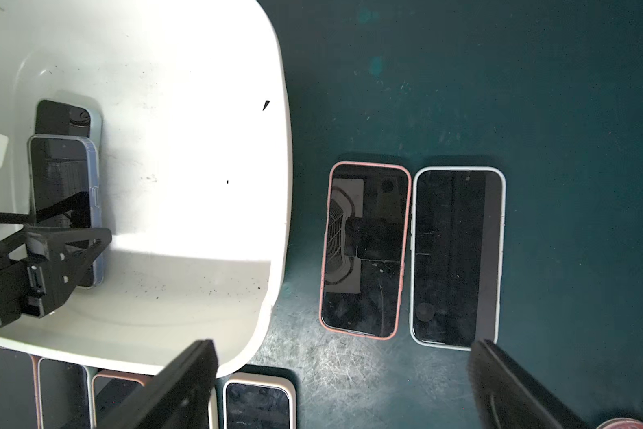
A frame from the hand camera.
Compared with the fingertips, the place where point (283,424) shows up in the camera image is lower.
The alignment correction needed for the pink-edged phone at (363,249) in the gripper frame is 2.5 cm right and 6.3 cm down.
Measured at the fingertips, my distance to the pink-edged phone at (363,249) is 16.5 cm.
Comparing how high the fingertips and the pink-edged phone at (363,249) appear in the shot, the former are lower.
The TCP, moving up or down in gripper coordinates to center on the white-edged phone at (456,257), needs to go 6.3 cm down.
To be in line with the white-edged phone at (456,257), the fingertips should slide 10.8 cm right.
